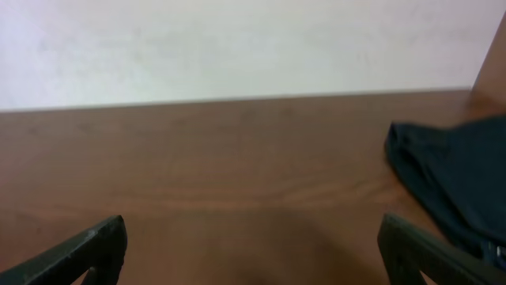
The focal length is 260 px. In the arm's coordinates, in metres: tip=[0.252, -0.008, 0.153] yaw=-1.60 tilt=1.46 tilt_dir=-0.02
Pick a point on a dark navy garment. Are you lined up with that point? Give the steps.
Dark navy garment: pixel (447, 161)
Going straight down, the gripper lands: below the image
Offset right in the image ≈ 0.252 m
Offset up in the image ≈ 0.213 m
Image right, in the arm's axes = (cos(yaw), sin(yaw)) = (cos(-1.60), sin(-1.60)) = (-0.029, -1.000)
Image up, in the arm's axes = (-sin(yaw), cos(yaw)) = (1.000, -0.029)
Move = offset right × image right + offset up × image up = 0.252 × (-0.029, -1.000) + 0.213 × (1.000, -0.029) = (0.206, -0.258) m
Goal = tip + move = (0.252, -0.008) + (0.206, -0.258) = (0.458, -0.266) m
Length of the move = √(0.206² + (-0.258)²) = 0.330 m
Lined up (within 0.02 m)? 0.330 ≥ 0.02, so no
